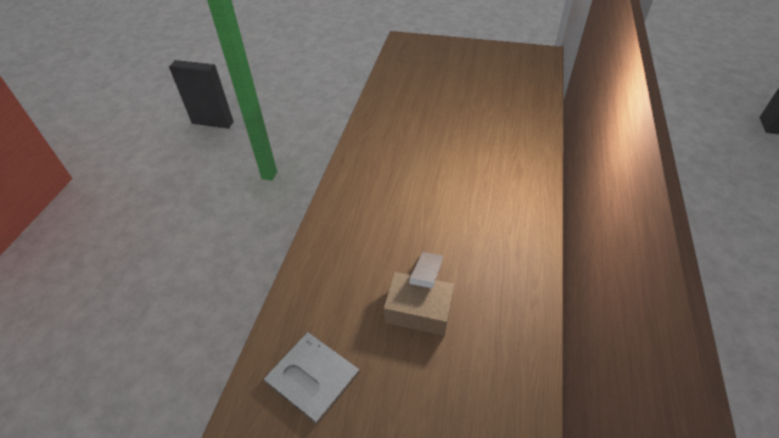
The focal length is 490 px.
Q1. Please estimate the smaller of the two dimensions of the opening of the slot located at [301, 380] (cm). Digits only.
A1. 3.5

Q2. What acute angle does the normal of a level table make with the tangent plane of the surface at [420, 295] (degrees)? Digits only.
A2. 90

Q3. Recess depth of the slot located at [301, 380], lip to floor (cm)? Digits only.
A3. 1.1

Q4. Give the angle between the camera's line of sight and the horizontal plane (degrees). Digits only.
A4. 49

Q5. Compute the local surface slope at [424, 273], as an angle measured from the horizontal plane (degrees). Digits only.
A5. 31

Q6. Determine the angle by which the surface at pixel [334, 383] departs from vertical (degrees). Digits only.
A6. 90

